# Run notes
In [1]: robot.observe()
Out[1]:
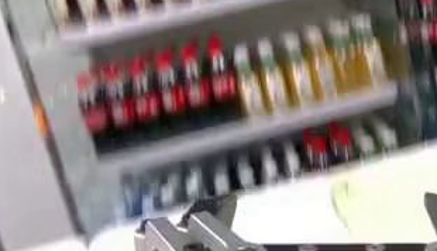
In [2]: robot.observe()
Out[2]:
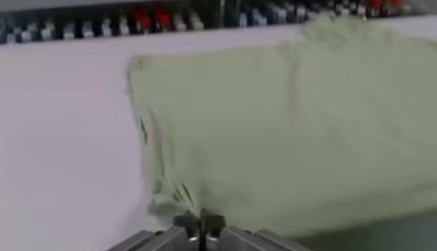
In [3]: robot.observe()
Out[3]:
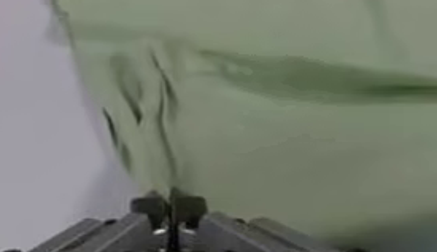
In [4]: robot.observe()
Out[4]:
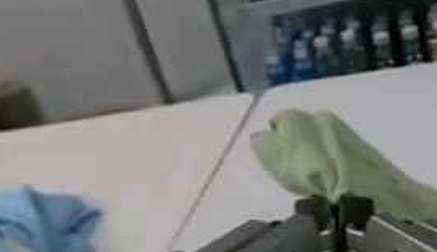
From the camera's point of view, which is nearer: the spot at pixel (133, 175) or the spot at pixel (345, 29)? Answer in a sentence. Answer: Of the spot at pixel (133, 175) and the spot at pixel (345, 29), the one in front from the camera's view is the spot at pixel (133, 175).
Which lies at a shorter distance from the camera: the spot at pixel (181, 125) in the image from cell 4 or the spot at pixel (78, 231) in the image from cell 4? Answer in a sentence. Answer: In the comparison between the spot at pixel (181, 125) in the image from cell 4 and the spot at pixel (78, 231) in the image from cell 4, the closer to the camera is the spot at pixel (78, 231) in the image from cell 4.
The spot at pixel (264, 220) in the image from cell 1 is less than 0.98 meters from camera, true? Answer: yep
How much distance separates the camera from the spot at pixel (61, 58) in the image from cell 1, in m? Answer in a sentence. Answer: The camera sees the spot at pixel (61, 58) in the image from cell 1 at a depth of 1.32 meters.
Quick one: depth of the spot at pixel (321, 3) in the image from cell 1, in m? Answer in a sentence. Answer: Looking through the camera, the spot at pixel (321, 3) in the image from cell 1 is about 1.22 meters away.
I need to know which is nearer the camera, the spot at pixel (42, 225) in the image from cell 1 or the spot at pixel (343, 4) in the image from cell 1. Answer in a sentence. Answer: Weighing the spot at pixel (42, 225) in the image from cell 1 against the spot at pixel (343, 4) in the image from cell 1 for camera distance, the nearer is the spot at pixel (343, 4) in the image from cell 1.
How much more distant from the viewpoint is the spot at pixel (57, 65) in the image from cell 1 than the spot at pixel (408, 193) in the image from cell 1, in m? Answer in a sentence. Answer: How much farther the spot at pixel (57, 65) in the image from cell 1 is than the spot at pixel (408, 193) in the image from cell 1 from the camera: 0.90 meters.
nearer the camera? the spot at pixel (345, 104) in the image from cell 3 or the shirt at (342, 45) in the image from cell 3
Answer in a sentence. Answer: Between the spot at pixel (345, 104) in the image from cell 3 and the shirt at (342, 45) in the image from cell 3, the lens is nearest to the spot at pixel (345, 104) in the image from cell 3.
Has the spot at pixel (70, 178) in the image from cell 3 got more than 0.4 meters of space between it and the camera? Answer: nope
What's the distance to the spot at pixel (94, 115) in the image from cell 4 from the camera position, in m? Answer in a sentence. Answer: The spot at pixel (94, 115) in the image from cell 4 has a depth from the camera of 2.41 meters.
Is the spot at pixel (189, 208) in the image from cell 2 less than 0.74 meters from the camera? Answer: yep
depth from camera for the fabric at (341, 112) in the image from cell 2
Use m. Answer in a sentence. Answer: The image puts the fabric at (341, 112) in the image from cell 2 at a depth of 0.48 meters.
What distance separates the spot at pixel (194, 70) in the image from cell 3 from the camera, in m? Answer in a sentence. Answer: Measured from the camera, the spot at pixel (194, 70) in the image from cell 3 is 0.31 meters away.
